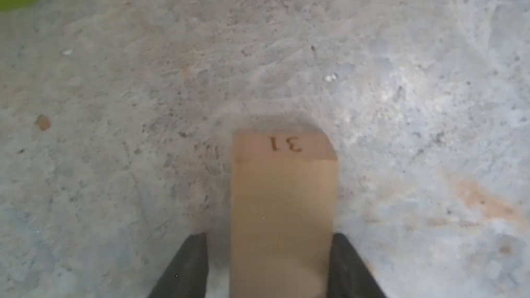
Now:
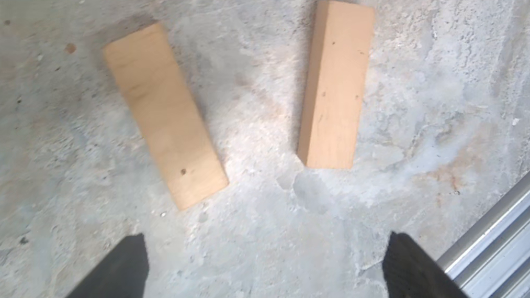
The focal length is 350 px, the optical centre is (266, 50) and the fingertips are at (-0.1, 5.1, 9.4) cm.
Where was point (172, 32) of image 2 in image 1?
[210, 122]
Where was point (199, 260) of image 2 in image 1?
out of view
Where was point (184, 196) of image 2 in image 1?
out of view
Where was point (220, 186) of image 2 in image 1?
out of view
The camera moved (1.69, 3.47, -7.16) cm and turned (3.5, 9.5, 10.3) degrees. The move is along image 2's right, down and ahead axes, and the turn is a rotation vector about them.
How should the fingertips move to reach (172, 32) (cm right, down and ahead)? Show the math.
Same point in image 1: (210, 122)
Lens distortion: small
Without the rotation = (210, 122) rotated by (-3.5, -9.5, -10.3) degrees = (164, 163)
Shift in y = 163 − 32 = 131 px
Pixels from centre = 163 − 50 = 113 px
Depth = (focal length × move down − pixels from centre × move ahead) ÷ shift = (350 × 3.47 − 113 × (-7.16)) ÷ 131 = (1214.5 − (-809.08)) ÷ 131 = 2023.58 ÷ 131 = 15.4 cm
Right of the camera = (x − centre x) × depth ÷ focal length = (172 − 266) × 15.4 ÷ 350 = -4.1 cm
Down from the camera = (y − centre y) × depth ÷ focal length = (32 − 50) × 15.4 ÷ 350 = -0.8 cm
From the fingertips = (right, down, depth) − fingertips = (-4.1, -0.8, 15.4) − (-0.1, 5.1, 9.4) = (-4.0, -5.9, 6.0) cm
If I closed now, would that point be between the fingertips? no
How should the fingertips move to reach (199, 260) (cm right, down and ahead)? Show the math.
Same point in image 1: out of view, so can't triangulate
Estimated depth ≈ 17.6 cm
Right of the camera ≈ -3.3 cm
Down from the camera ≈ 9.8 cm
From the fingertips = (right, down, depth) − fingertips = (-3.3, 9.8, 17.6) − (-0.1, 5.1, 9.4) = (-3.2, 4.7, 8.2) cm
If I closed now, would that point be between the fingertips? no
